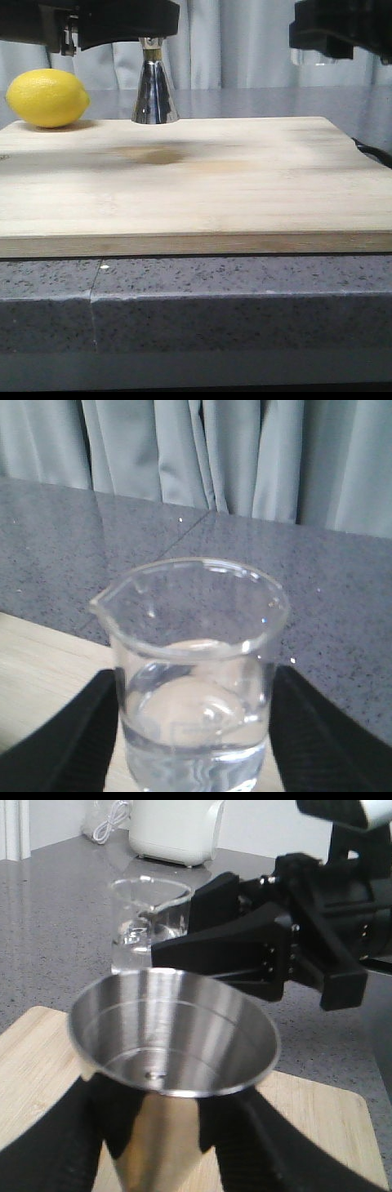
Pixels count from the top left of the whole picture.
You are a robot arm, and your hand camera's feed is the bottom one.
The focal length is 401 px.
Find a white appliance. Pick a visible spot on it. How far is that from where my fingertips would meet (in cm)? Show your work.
Where the fingertips would meet: at (161, 1094), depth ≈ 11.6 cm
White appliance: at (174, 829), depth ≈ 92.8 cm
Ahead = object depth − fingertip depth = 92.8 − 11.6 = 81.2 cm
Right of the fingertips ≈ 2.6 cm
Down from the fingertips ≈ -37.9 cm
Straight-line distance = √(ahead² + right² + down²) = √(81.2² + 2.6² + (-37.9)²) = 89.6 cm
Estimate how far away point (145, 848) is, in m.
0.96
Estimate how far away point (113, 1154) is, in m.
0.10
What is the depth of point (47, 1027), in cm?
33.0
